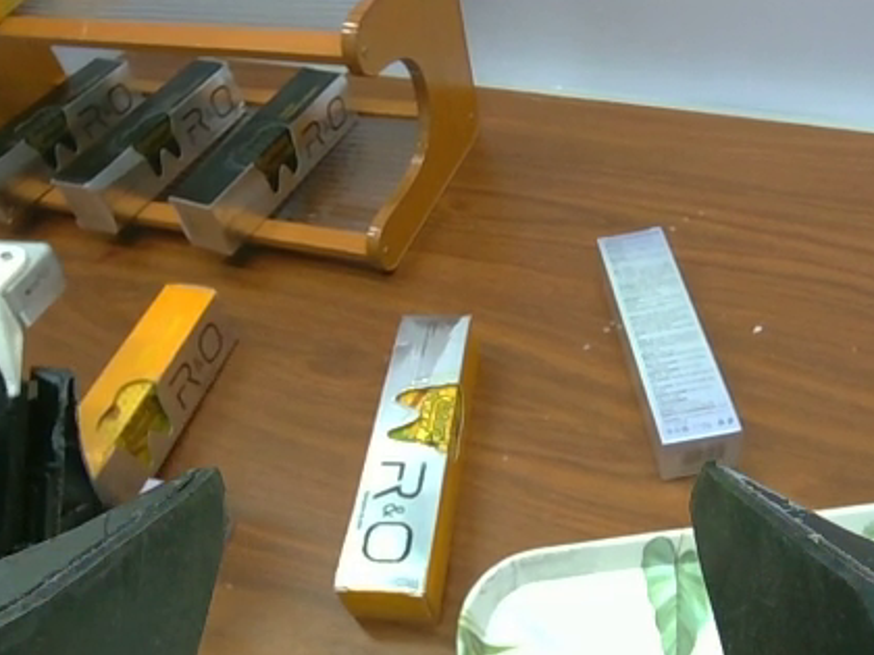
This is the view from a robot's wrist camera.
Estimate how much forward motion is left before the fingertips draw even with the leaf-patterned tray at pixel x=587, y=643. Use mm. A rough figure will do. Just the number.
80
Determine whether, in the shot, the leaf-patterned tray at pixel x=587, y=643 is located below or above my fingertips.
below
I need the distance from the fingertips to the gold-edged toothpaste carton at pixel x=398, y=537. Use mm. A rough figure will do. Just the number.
283
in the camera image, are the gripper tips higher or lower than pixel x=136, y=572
higher
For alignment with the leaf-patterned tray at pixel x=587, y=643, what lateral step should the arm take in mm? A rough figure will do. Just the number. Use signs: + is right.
63
